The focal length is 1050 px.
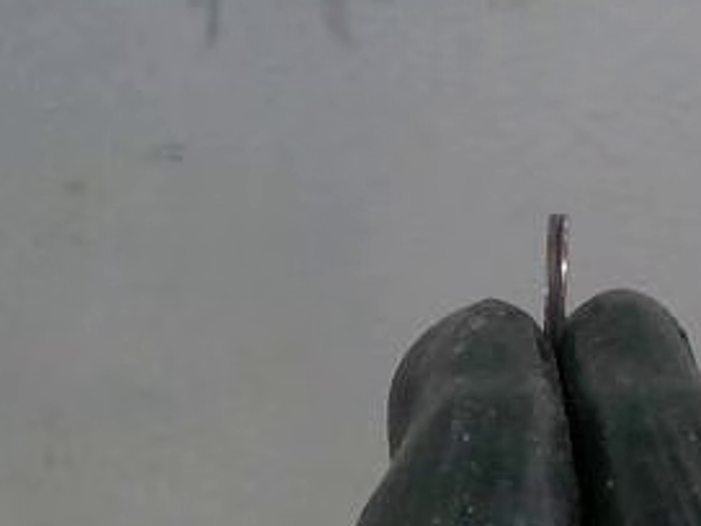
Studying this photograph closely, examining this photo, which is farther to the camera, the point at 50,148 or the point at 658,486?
the point at 50,148

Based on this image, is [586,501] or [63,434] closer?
[586,501]

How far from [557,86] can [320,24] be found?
0.170 metres

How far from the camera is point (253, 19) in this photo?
0.728m

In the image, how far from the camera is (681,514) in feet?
0.207

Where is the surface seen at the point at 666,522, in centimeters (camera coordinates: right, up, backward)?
(1.9, -1.6, -6.3)

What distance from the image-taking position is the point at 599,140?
0.743m

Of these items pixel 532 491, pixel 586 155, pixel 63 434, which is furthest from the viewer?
pixel 63 434

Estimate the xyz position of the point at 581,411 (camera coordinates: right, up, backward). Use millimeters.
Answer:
(17, -11, -77)

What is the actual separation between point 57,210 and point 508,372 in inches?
29.97

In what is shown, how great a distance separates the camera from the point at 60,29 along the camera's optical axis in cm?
74.4

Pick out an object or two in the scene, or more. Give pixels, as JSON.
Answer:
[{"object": "keys", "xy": [555, 264]}]

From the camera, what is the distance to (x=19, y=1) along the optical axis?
2.423 ft

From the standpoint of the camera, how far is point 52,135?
30.65 inches

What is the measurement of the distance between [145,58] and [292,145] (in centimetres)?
11.7

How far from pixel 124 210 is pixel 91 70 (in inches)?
4.14

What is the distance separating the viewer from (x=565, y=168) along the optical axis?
754 mm

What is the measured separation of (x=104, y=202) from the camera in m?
0.796
